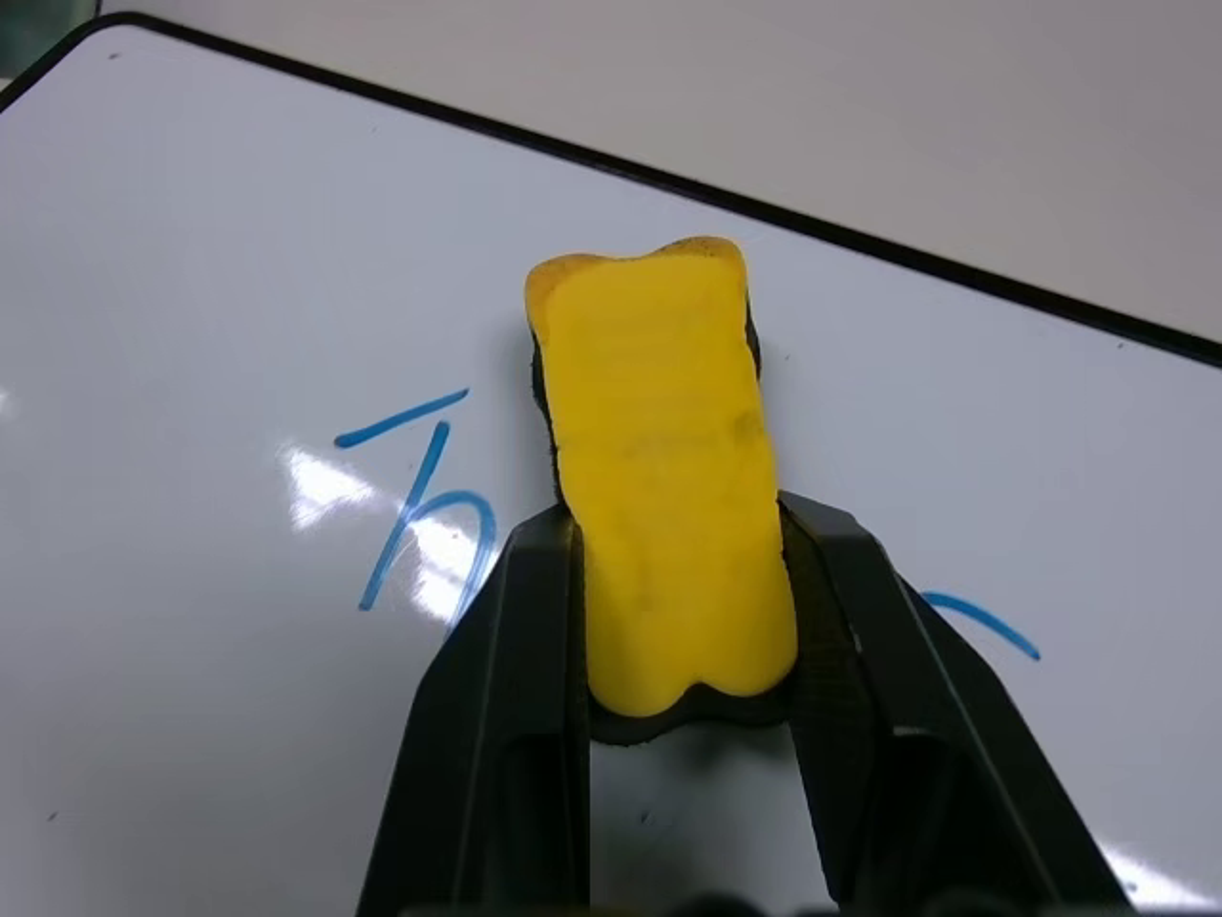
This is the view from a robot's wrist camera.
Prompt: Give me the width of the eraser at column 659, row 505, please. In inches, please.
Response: That'd be about 1.1 inches.

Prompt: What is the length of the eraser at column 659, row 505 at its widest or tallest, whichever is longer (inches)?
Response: around 2.5 inches

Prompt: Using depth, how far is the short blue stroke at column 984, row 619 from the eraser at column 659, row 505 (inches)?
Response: Just about 2.0 inches.

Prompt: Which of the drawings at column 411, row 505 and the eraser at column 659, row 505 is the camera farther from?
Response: The farther one is the drawings.

